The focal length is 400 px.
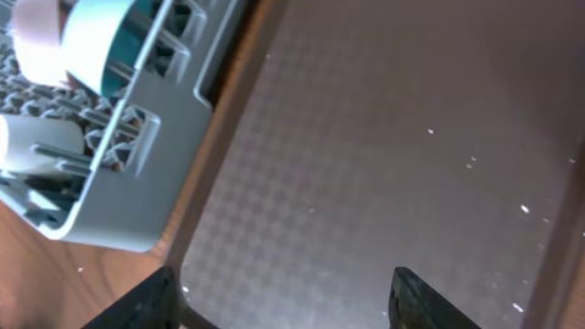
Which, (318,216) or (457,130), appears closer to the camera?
(457,130)

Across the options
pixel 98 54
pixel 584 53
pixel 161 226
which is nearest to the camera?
pixel 584 53

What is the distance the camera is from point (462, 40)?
1.026ft

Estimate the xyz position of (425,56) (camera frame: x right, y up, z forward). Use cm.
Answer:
(10.8, 8.8, 32.3)

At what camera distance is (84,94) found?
1.593ft

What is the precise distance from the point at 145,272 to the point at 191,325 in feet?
0.277

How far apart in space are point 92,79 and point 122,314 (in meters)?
0.355

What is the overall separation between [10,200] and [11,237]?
19.6cm

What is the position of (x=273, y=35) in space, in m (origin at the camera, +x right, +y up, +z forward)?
(-0.019, 0.130, 0.397)

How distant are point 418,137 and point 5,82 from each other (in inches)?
24.65

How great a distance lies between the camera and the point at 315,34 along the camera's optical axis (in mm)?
375

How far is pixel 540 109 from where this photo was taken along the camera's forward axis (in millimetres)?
278

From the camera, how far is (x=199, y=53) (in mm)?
375

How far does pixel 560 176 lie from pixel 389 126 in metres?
0.120

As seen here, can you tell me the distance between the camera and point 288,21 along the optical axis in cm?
39.3

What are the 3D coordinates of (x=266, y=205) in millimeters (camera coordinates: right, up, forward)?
(-24, -37, 356)

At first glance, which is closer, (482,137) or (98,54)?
(482,137)

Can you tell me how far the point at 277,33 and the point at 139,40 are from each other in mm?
135

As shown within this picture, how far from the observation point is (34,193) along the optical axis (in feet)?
1.338

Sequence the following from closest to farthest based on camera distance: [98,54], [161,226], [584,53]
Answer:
[584,53] < [98,54] < [161,226]

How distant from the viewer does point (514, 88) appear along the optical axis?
11.36 inches

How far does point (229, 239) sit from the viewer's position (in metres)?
0.365

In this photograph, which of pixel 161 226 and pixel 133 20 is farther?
pixel 161 226
